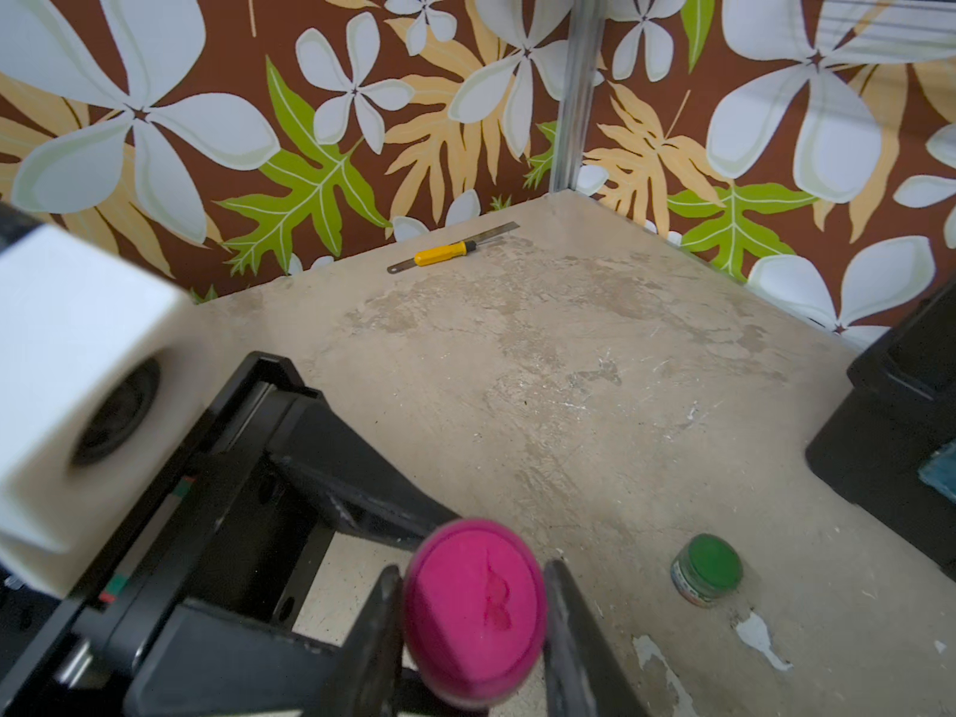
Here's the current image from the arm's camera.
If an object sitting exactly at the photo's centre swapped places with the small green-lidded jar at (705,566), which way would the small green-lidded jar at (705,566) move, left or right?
left
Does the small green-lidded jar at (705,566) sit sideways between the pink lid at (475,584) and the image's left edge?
no
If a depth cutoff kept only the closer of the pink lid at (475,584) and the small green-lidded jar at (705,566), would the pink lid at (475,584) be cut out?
no
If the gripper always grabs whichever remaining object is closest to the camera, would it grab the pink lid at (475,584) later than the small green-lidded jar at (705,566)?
no
